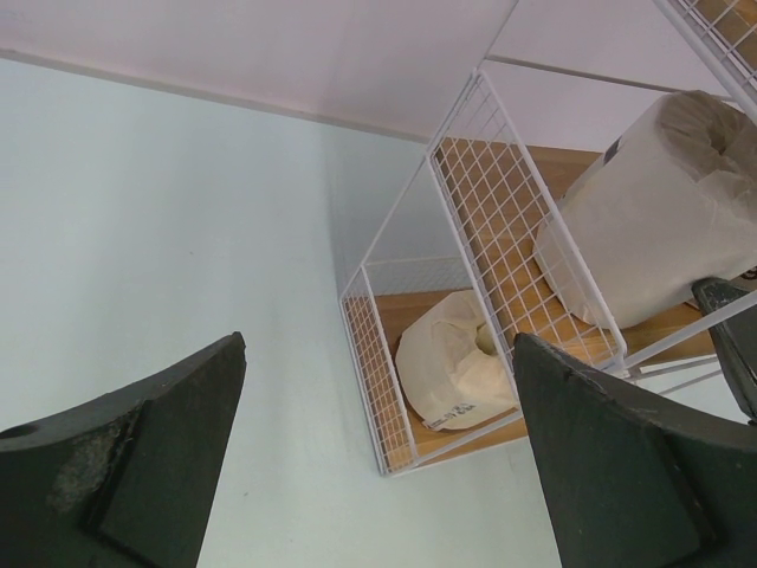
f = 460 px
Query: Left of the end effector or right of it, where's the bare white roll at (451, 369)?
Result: right
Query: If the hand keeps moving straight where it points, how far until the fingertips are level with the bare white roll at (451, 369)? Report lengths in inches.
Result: 4.4 in
